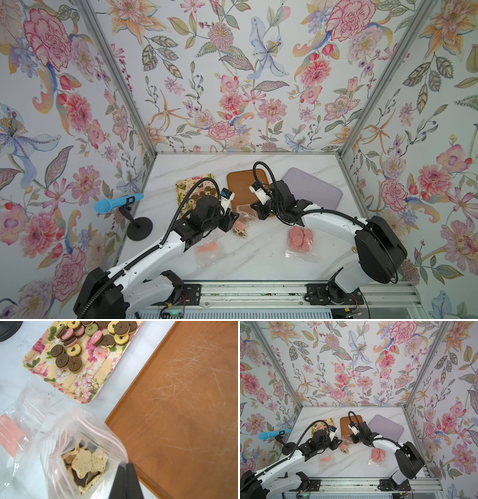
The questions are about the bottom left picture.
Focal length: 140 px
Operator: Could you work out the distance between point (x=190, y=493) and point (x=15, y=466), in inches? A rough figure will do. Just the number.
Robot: 11
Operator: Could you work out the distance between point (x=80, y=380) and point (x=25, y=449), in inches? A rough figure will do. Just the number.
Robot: 6
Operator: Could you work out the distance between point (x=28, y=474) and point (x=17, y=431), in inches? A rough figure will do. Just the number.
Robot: 3
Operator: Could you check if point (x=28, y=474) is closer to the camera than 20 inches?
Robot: Yep.
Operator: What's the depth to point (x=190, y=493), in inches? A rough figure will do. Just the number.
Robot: 7
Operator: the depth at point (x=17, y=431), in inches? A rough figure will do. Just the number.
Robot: 11
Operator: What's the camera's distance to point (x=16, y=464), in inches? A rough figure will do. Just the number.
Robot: 10
